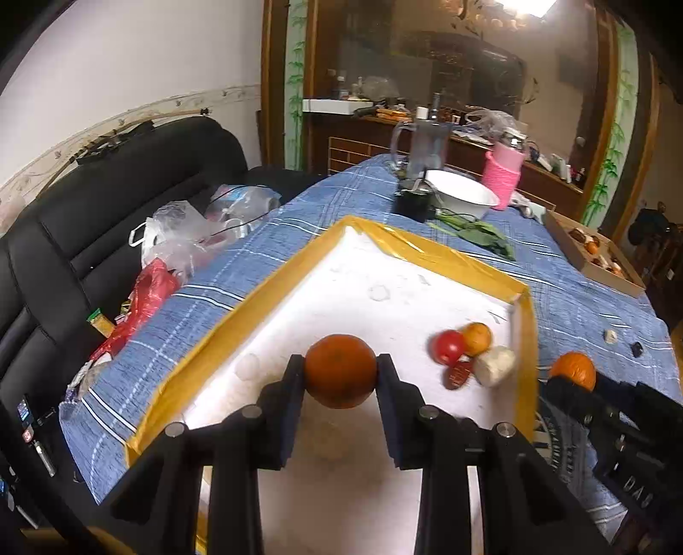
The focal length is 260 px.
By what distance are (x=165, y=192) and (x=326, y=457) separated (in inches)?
37.45

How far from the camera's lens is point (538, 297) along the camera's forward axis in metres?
0.28

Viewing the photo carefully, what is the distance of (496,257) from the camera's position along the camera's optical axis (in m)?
0.30

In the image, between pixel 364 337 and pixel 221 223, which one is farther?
pixel 221 223

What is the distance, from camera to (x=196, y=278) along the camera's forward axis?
0.26 m

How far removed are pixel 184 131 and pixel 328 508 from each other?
1.12 m

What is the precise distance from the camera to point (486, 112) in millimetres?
705

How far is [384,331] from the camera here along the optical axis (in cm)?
23.2

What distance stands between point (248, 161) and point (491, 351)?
1.52 metres

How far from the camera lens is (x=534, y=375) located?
16.1 cm

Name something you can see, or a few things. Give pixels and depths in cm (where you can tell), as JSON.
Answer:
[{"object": "pink basket", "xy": [501, 178], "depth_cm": 42.6}, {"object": "clear jug", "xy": [420, 147]}, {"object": "red tomato", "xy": [447, 347], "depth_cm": 19.6}, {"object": "white bowl", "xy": [462, 197]}, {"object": "dark red date", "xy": [458, 375], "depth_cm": 18.7}]

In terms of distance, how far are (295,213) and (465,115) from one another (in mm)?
944

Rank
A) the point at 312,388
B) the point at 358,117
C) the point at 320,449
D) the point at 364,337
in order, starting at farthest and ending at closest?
1. the point at 358,117
2. the point at 364,337
3. the point at 320,449
4. the point at 312,388

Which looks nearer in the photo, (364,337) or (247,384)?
(247,384)

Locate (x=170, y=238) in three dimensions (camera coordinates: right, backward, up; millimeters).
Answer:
(-429, -558, 143)

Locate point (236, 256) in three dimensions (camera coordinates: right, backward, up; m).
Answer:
(-0.117, -0.283, 0.043)

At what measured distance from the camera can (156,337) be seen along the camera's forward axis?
193 mm

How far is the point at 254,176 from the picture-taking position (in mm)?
1041
